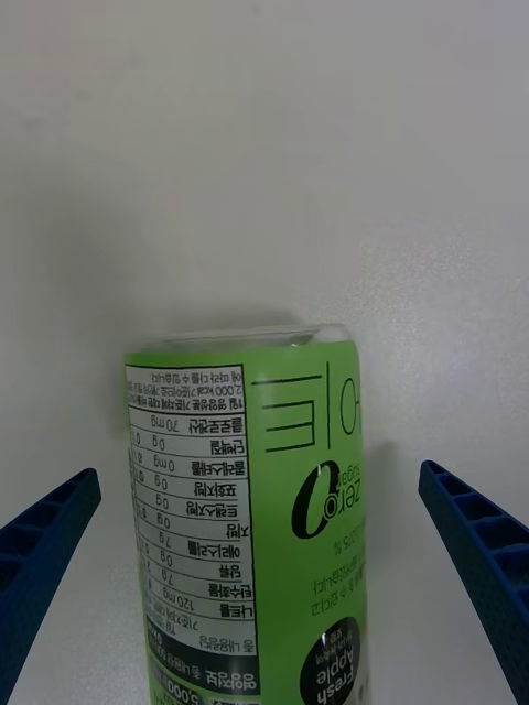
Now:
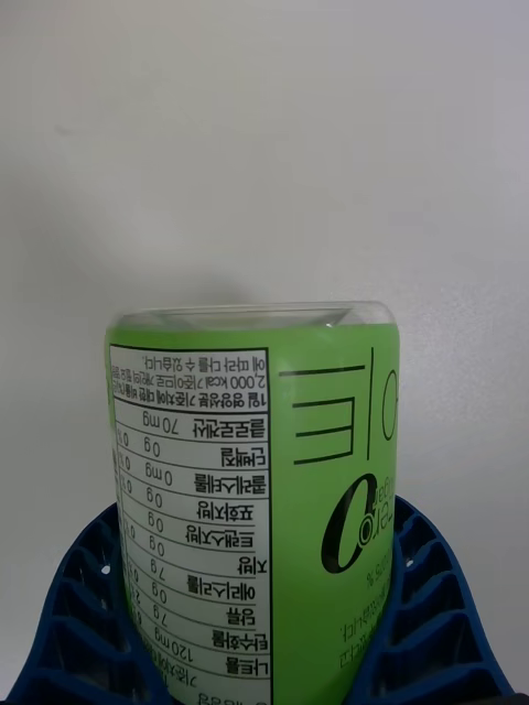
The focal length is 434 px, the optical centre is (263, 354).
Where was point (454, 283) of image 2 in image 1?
[509, 256]
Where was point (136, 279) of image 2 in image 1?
[128, 283]
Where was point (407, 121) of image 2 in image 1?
[437, 62]
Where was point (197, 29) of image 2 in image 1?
out of view
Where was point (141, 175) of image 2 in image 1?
[123, 160]
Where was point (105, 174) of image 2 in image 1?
[81, 163]
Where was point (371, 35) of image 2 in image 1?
out of view
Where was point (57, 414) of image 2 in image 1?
[53, 448]
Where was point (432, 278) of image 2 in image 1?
[481, 251]
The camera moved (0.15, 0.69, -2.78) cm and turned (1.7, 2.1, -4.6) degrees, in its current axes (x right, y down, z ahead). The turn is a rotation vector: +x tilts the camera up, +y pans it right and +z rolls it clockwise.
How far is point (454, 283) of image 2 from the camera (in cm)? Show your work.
Same point in image 1: (509, 256)
Lens distortion: small
Without the rotation = (509, 256) rotated by (-1.7, -2.1, 4.6) degrees = (493, 290)
Disparity in x = 493 − 454 = 39 px
Pixels from centre = 493 − 263 = 230 px
Depth = (focal length × move right − pixels from centre × move ahead) / disparity = (434 × 0.15 − 230 × (-2.78)) / 39 = (65.1 − (-639.4)) / 39 = 704.5 / 39 = 18.1 cm
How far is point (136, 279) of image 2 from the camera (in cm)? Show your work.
Same point in image 1: (128, 283)
Lens distortion: small
Without the rotation = (128, 283) rotated by (-1.7, -2.1, 4.6) degrees = (117, 284)
Disparity in x = 117 − 136 = -19 px
Pixels from centre = 117 − 263 = -146 px
Depth = (focal length × move right − pixels from centre × move ahead) / disparity = (434 × 0.15 − (-146) × (-2.78)) / (-19) = (65.1 − 405.88) / (-19) = -340.78 / (-19) = 17.9 cm
